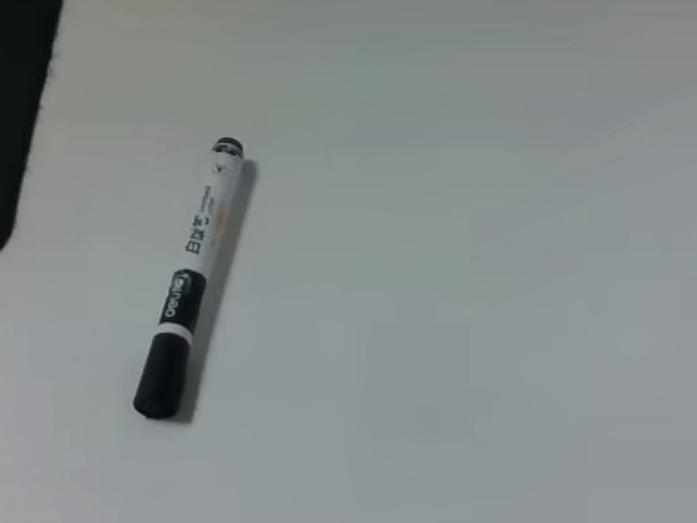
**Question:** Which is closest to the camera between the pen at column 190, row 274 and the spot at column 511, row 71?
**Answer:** pen at column 190, row 274

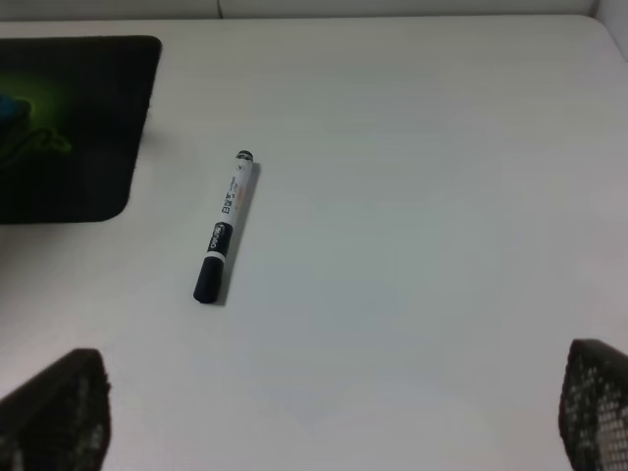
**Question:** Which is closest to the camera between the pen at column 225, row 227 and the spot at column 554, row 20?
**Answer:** pen at column 225, row 227

